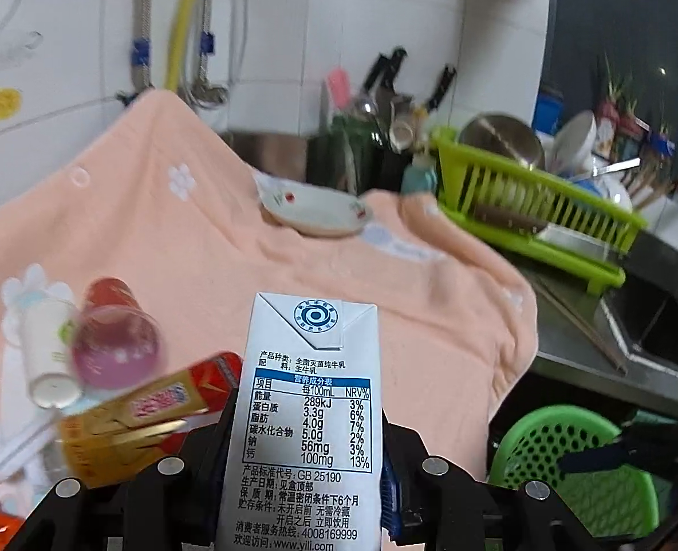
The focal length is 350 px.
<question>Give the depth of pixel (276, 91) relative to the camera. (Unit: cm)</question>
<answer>~62.1 cm</answer>
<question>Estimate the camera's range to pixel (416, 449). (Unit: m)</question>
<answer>~0.086 m</answer>
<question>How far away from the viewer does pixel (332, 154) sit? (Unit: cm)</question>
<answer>~69.9 cm</answer>
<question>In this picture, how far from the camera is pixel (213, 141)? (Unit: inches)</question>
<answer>~18.6 in</answer>
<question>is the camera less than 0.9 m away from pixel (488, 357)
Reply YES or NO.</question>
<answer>YES</answer>
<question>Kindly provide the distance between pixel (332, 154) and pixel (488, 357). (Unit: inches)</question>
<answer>~20.0 in</answer>
